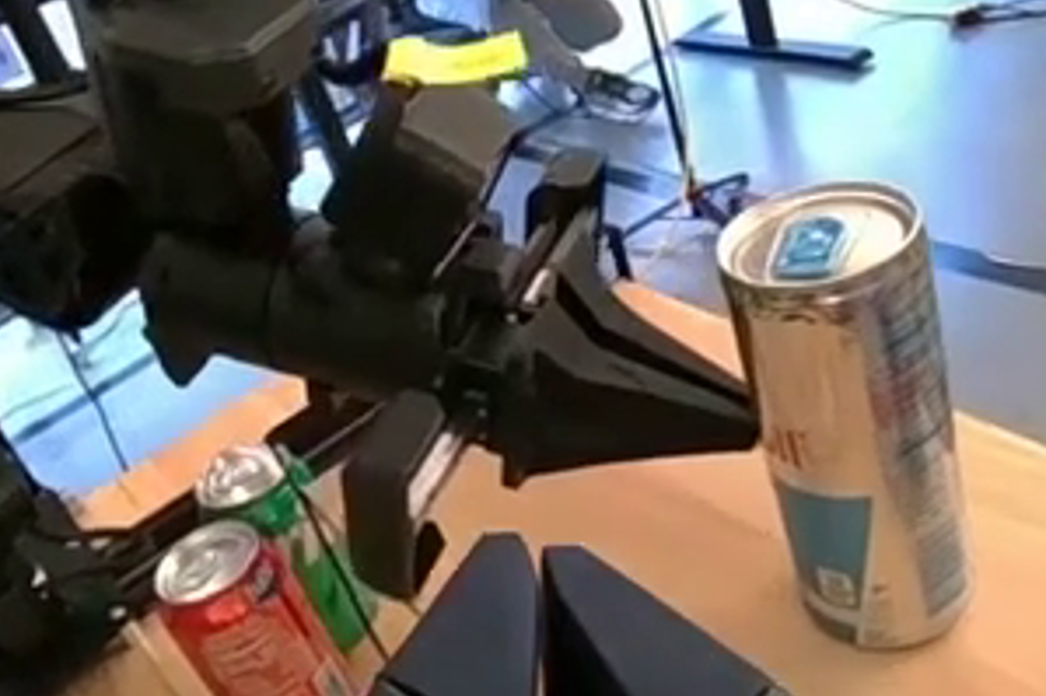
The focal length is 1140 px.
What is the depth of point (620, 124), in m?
3.234
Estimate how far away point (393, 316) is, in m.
0.352
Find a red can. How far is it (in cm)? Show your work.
Position in the image: (232, 596)
Opposite edges: (202, 674), (307, 605)
Size in the image = √((307 - 202)² + (674 - 605)²) = 126 px
Actual size ≈ 6.0 cm
Depth = focal length × actual size / size in the image = 1140 × 6.0 / 126 = 54.3 cm
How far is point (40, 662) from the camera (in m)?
0.703
